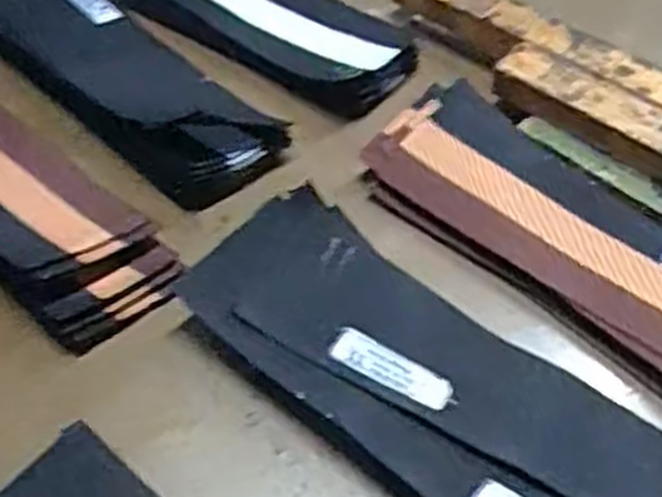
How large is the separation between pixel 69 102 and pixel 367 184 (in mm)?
217

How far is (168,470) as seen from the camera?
0.438 metres

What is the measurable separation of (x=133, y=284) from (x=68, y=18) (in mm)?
261

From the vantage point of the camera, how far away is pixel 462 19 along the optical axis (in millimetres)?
623

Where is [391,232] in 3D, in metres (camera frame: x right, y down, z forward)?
(0.037, -0.010, 0.542)

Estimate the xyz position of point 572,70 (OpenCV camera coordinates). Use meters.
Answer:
(0.160, -0.117, 0.583)

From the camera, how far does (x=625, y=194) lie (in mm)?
544

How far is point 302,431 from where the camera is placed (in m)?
0.450

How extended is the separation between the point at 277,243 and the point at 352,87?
17.2 cm

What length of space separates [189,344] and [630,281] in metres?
0.246

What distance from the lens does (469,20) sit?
625mm

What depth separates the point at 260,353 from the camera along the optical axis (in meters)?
0.456

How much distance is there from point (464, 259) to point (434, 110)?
97 mm

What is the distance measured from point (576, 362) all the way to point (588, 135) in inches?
6.16

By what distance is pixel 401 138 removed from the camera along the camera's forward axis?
21.96 inches

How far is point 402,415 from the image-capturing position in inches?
17.13

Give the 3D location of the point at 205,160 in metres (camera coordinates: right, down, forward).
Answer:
(-0.079, -0.056, 0.576)

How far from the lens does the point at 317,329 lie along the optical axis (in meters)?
0.459
